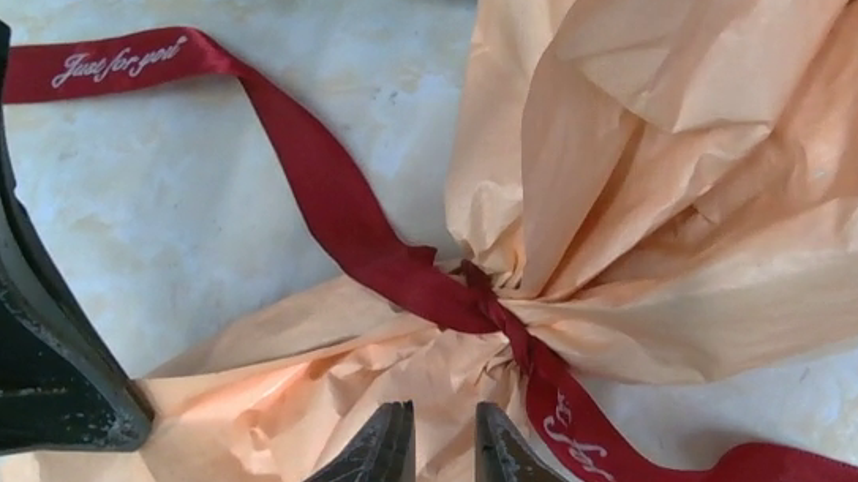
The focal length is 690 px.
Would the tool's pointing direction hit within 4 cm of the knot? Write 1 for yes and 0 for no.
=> 1
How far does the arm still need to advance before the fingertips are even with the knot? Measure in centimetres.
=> About 3.7 cm.
